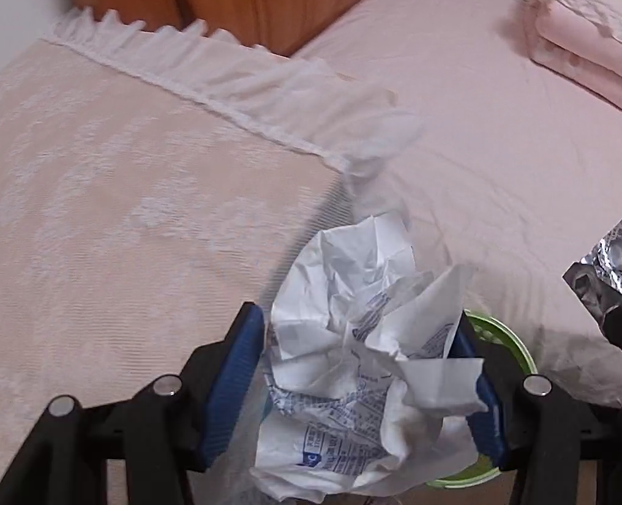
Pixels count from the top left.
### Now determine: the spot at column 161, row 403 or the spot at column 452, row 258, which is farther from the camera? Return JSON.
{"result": "spot at column 452, row 258"}

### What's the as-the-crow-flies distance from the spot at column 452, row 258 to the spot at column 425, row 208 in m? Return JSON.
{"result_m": 0.105}

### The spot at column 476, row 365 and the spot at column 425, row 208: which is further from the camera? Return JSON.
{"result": "spot at column 425, row 208"}

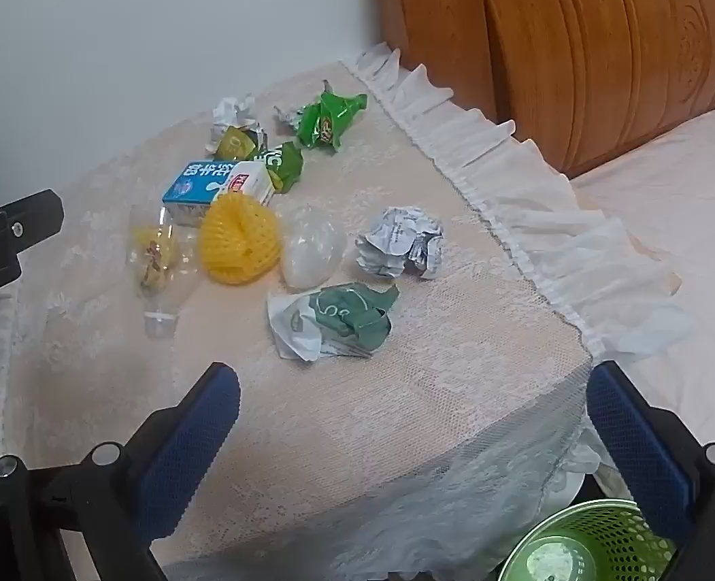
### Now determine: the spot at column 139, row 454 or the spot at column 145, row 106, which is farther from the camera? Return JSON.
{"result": "spot at column 145, row 106"}

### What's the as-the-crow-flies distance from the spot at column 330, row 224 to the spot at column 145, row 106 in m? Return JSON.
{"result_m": 0.435}

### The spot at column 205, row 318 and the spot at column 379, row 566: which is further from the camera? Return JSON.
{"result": "spot at column 379, row 566"}

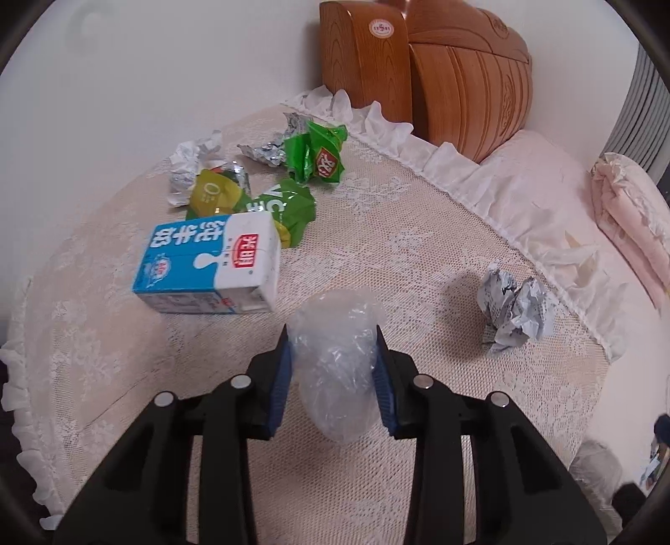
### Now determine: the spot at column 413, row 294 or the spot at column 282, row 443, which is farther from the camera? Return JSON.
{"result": "spot at column 413, row 294"}

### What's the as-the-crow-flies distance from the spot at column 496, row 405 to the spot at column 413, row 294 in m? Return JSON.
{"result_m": 0.124}

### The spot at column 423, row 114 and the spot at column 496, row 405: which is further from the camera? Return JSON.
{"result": "spot at column 423, row 114"}

